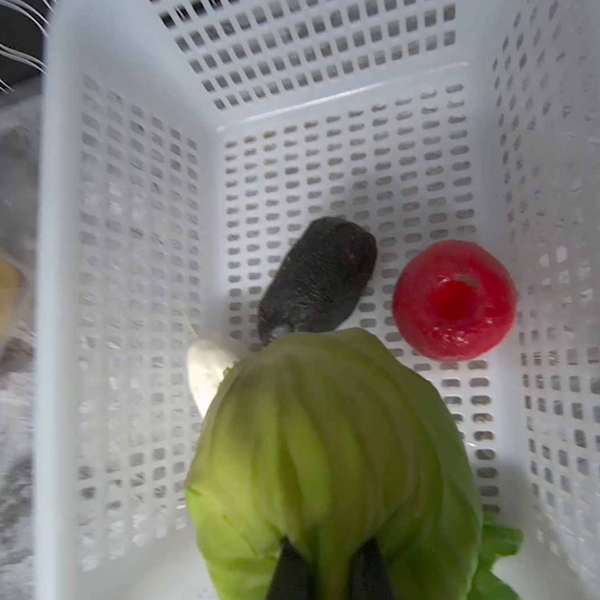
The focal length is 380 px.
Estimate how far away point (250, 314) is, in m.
0.271
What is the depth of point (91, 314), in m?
0.206
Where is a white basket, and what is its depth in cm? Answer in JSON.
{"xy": [237, 116], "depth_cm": 27.8}
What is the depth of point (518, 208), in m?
0.201
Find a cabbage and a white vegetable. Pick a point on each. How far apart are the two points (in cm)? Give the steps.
Cabbage: pixel (332, 462), depth ≈ 8.5 cm
White vegetable: pixel (214, 352), depth ≈ 22.7 cm
Difference in the image plane ≈ 6.9 cm
Depth difference = 22.7 − 8.5 = 14.2 cm
Straight-line distance = √(difference in the image plane² + depth difference²) = √(6.9² + 14.2²) = 15.8 cm
